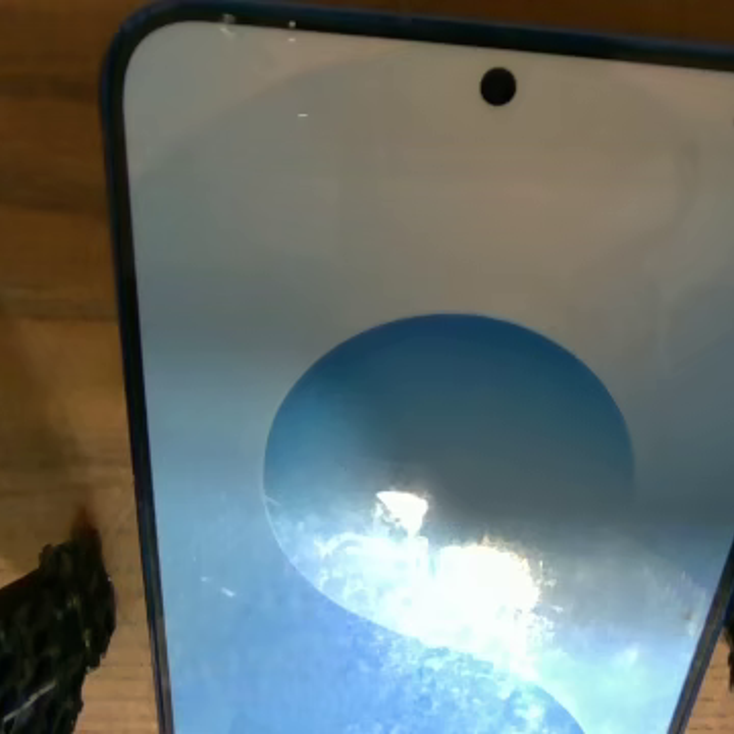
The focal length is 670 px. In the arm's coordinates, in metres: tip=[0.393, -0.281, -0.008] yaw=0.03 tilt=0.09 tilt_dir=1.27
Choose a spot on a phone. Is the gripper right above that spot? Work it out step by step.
Phone: at (486, 233)
Going straight down, the gripper lands at: (410, 602)
Offset right in the picture ~ 0.008 m
Offset up in the picture ~ 0.054 m
Picture right, in the arm's axes = (cos(yaw), sin(yaw)) = (cos(0.03), sin(0.03)) = (1.000, 0.030)
Picture up, in the arm's axes = (-sin(yaw), cos(yaw)) = (-0.030, 1.000)
Move = offset right * picture right + offset up * picture up = 0.008 * (1.000, 0.030) + 0.054 * (-0.030, 1.000) = (0.006, 0.054) m
Goal = tip + move = (0.393, -0.281) + (0.006, 0.054) = (0.399, -0.227) m
Distance to move = sqrt(0.006**2 + 0.054**2) = 0.054 m
Lined up (within 0.02 m)? 0.054 >= 0.02, so no
